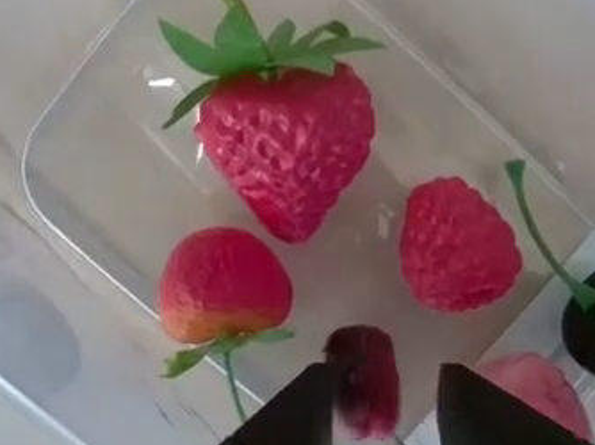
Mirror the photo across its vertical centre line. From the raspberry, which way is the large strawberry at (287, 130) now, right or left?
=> Right
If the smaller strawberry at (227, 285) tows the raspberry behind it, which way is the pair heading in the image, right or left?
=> Left
